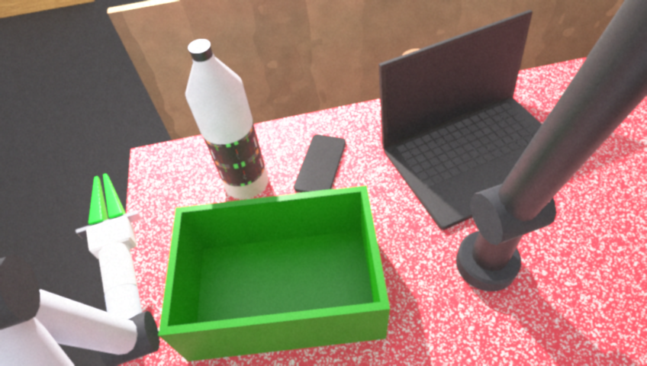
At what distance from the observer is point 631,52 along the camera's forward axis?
32.5 centimetres

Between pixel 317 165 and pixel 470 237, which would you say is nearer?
pixel 470 237

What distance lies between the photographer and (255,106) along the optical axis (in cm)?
131.9

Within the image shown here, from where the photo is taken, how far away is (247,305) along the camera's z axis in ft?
2.340

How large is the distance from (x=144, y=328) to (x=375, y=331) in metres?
0.315

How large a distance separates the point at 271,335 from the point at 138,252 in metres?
0.323

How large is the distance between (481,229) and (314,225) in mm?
272

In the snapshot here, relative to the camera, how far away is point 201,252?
771mm

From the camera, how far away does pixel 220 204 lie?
27.25 inches

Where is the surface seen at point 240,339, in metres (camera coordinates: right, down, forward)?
(-0.114, 0.216, 0.614)

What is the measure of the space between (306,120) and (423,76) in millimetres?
275

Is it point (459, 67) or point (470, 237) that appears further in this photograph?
point (459, 67)

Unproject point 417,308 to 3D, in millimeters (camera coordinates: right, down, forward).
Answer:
(146, 195, 693)

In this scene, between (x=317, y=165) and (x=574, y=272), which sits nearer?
(x=574, y=272)

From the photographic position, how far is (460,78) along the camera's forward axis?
32.99 inches

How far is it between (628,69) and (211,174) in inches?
28.18

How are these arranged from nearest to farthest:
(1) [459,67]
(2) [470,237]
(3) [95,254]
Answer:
(3) [95,254], (2) [470,237], (1) [459,67]

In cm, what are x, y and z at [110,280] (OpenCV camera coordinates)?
(-30.2, 13.8, 63.2)

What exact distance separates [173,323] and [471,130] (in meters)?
0.647

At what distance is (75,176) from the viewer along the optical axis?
2.118 metres

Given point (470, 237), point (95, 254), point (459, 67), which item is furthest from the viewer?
point (459, 67)

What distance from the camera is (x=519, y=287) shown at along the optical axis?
702 mm

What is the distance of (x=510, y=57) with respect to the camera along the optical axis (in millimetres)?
856
